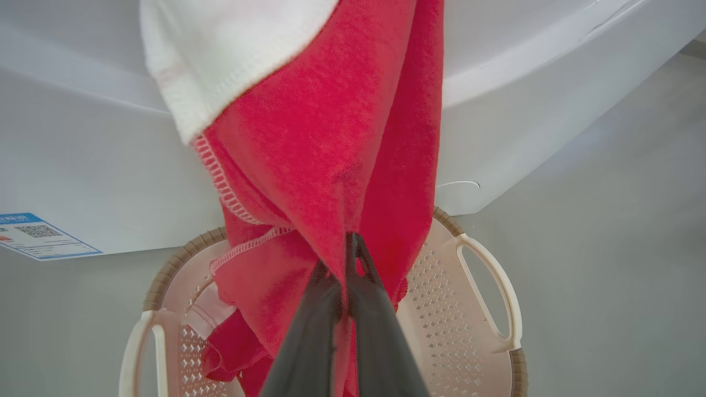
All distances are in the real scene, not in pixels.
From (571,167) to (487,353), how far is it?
521 mm

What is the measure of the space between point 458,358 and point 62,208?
36.4 centimetres

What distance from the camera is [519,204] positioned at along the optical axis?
1.569ft

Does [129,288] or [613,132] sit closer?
[129,288]

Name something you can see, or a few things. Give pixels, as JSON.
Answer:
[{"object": "blue label", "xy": [38, 235]}, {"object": "basket", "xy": [496, 286]}, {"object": "red clothes", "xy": [331, 138]}]

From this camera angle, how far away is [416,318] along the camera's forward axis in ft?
1.039

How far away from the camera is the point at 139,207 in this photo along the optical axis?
0.713ft

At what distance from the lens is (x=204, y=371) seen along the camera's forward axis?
225 mm

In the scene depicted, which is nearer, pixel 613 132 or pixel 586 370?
pixel 586 370

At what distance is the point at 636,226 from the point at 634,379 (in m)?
0.308

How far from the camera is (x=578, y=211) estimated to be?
1.650 feet

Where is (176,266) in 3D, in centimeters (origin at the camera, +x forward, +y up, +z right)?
(20.0, -5.5, -13.1)

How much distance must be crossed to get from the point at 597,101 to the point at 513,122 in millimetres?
80

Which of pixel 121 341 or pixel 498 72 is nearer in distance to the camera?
pixel 498 72

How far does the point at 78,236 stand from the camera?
0.764 ft

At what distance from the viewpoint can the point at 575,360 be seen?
0.353 meters

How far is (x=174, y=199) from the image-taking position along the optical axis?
21.9 centimetres

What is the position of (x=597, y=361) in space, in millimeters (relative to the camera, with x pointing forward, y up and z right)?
(359, -238, 348)
